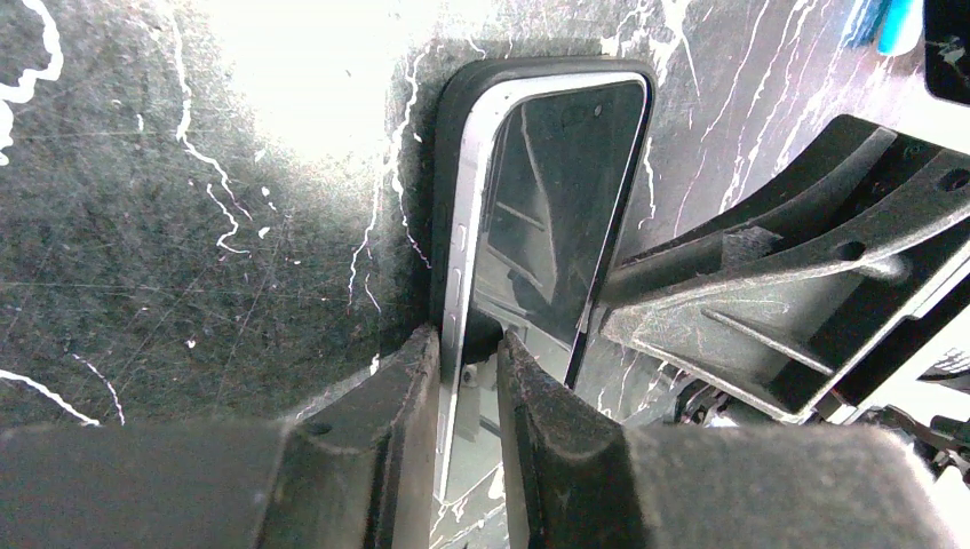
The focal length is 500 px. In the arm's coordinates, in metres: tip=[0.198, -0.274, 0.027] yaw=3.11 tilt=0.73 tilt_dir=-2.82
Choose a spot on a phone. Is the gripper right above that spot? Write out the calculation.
Phone: at (540, 117)
Where the gripper would land: (468, 338)
Gap right in the picture ≈ 0.020 m
Gap up in the picture ≈ 0.063 m
Picture right, in the arm's axes = (cos(yaw), sin(yaw)) = (cos(3.11), sin(3.11)) = (-1.000, 0.032)
Picture up, in the arm's axes = (-sin(yaw), cos(yaw)) = (-0.032, -1.000)
Move = gap right · picture right + gap up · picture up = 0.020 · (-1.000, 0.032) + 0.063 · (-0.032, -1.000) = (-0.022, -0.062) m
Goal = tip + move = (0.198, -0.274) + (-0.022, -0.062) = (0.176, -0.336) m
Length of the move = √((-0.022)² + (-0.062)²) = 0.066 m
Lined up (within 0.02 m)? 0.066 ≥ 0.02, so no
